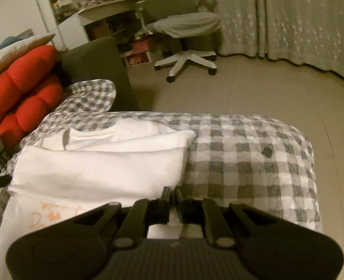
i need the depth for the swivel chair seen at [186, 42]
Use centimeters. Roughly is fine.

About 131 centimeters.

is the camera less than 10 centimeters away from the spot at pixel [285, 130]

No.

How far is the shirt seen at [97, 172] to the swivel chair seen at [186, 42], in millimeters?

About 1415 millimeters.

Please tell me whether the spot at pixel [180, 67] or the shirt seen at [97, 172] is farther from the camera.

The spot at pixel [180, 67].

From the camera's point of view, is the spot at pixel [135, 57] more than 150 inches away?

No.

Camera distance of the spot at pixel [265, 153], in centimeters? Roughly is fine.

About 20 centimeters.

